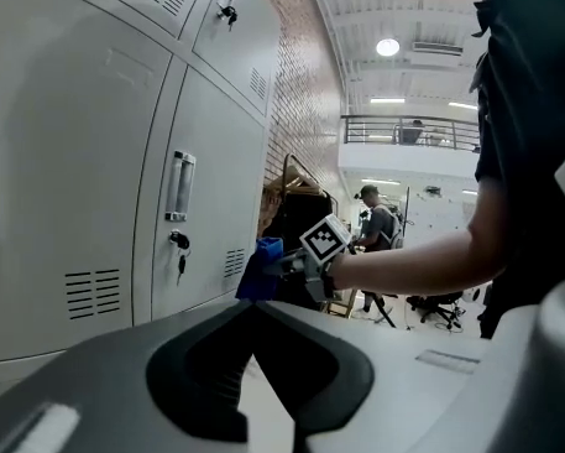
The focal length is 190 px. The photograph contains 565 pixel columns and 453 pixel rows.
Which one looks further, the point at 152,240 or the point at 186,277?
the point at 186,277

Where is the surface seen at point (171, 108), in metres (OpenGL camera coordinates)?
(-0.155, 0.170, -0.206)

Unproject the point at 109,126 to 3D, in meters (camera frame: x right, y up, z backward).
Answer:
(-0.191, 0.111, -0.137)

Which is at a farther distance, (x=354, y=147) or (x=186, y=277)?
(x=354, y=147)

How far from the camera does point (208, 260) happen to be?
1.097 ft

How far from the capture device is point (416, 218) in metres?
3.646

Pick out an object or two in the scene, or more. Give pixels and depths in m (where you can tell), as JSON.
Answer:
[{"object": "cloth", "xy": [259, 265], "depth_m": 0.402}, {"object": "person", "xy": [381, 224]}, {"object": "doors", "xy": [52, 182]}]

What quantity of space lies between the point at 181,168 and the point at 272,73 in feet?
1.564

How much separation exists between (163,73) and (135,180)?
16.1 centimetres

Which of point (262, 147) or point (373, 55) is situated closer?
point (262, 147)

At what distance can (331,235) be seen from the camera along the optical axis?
0.346 m

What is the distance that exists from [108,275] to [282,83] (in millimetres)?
1963

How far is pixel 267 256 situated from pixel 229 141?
248 mm

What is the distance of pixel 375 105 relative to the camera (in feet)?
14.872

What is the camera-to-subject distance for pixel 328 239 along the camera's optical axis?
1.140 feet

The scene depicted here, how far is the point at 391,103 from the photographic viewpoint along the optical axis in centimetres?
436.0

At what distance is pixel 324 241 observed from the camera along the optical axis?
13.72 inches

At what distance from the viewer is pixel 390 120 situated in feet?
14.650
